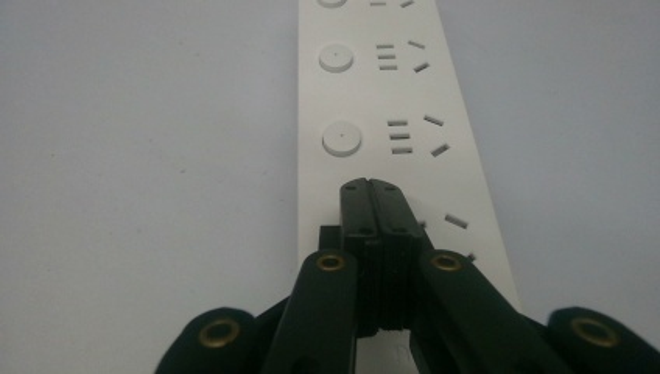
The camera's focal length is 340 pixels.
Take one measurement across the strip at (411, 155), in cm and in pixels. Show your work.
True span ≈ 6.9 cm
Endpoints: (298, 155), (478, 155)
Span in the image = 478 - 298 = 180 px
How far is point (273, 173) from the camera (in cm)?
16.4
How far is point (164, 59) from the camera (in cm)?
20.0
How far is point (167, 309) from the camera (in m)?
0.134
